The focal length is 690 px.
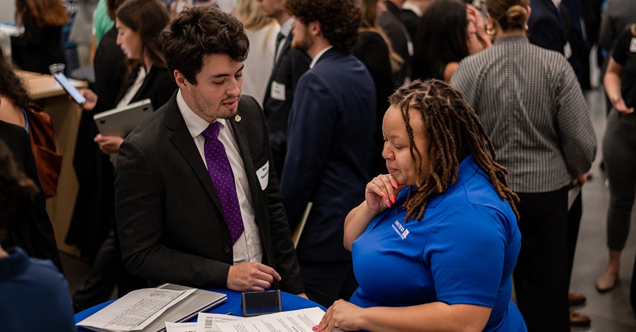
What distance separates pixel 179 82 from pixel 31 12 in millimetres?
4230

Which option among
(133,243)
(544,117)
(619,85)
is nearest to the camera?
(133,243)

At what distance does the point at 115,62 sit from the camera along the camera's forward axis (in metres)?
3.91

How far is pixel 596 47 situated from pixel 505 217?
929 cm

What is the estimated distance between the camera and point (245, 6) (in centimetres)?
437

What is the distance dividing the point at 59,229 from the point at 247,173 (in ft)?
9.81

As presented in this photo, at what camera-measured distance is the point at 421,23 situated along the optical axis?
4.13 metres

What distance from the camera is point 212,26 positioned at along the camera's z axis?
83.8 inches

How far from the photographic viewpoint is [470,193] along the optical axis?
1828mm

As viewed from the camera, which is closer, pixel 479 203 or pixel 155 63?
pixel 479 203

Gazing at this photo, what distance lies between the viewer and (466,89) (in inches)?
126

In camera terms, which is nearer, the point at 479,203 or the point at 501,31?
the point at 479,203

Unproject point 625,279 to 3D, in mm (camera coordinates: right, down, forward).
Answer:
(1957, 720, 4398)

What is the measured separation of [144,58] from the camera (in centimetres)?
342

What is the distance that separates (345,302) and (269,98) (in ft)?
6.90

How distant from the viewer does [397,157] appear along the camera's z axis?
1.90 metres

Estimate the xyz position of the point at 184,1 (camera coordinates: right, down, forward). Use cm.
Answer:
(-127, -156, 656)

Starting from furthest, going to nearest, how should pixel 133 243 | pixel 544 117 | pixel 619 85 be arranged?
pixel 619 85 → pixel 544 117 → pixel 133 243

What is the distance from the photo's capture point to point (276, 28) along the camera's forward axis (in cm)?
433

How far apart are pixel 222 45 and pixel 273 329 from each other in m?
0.87

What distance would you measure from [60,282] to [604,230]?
183 inches

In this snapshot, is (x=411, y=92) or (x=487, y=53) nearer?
(x=411, y=92)

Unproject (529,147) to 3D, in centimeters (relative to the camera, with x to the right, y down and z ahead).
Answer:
(96, -9, 312)
